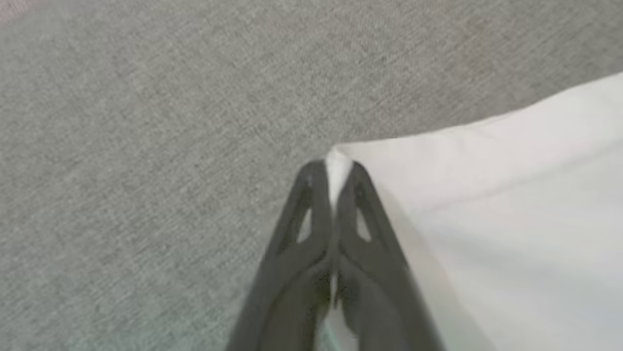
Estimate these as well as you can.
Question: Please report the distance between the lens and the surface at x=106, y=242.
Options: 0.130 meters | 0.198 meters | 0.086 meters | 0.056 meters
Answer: 0.130 meters

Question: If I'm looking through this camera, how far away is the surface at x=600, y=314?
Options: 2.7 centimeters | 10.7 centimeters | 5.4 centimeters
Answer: 10.7 centimeters

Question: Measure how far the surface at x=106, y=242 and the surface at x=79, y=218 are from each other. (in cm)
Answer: 1.1 centimeters.

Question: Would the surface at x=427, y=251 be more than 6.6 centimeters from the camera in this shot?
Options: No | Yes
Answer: Yes

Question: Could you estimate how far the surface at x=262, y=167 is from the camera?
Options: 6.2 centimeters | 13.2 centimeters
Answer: 13.2 centimeters

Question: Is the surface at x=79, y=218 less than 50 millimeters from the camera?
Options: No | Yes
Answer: No

